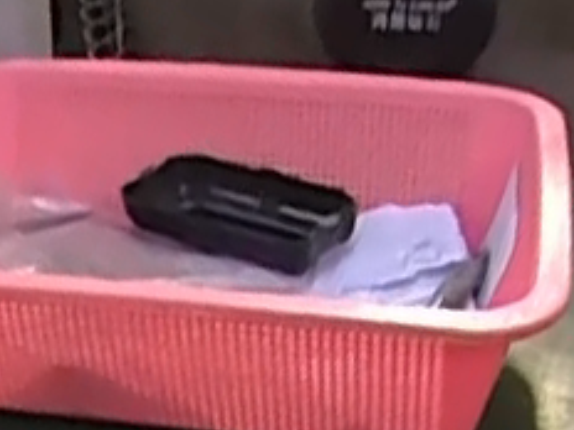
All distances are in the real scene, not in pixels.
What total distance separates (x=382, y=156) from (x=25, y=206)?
0.17 metres

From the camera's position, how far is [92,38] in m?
0.80

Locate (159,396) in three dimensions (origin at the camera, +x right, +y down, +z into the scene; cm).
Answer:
(-4.8, 6.9, 52.8)

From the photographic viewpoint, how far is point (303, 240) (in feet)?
2.03

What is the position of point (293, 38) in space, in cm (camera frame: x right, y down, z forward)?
(0.3, -10.0, 79.4)

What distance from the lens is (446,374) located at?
48.9cm

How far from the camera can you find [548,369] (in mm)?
599

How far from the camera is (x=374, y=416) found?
0.51 meters

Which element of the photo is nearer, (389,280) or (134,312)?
(134,312)

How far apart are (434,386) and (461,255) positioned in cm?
14.3

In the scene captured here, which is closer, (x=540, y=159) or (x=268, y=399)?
(x=268, y=399)

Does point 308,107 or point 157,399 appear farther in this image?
point 308,107

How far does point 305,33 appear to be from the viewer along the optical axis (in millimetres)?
773

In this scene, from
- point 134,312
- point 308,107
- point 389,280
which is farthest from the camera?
point 308,107

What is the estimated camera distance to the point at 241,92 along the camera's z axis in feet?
2.20

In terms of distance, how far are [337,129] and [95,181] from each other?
123 millimetres

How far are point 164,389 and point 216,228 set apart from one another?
14.5cm

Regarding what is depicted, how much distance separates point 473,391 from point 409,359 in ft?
0.11

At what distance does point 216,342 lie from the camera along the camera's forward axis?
1.632 ft

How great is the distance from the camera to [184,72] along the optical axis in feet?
2.21

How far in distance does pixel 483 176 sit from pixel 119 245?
0.17 metres

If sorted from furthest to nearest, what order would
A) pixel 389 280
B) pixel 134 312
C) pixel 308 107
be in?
1. pixel 308 107
2. pixel 389 280
3. pixel 134 312

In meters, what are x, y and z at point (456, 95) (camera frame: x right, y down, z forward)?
(0.080, -0.057, 0.672)
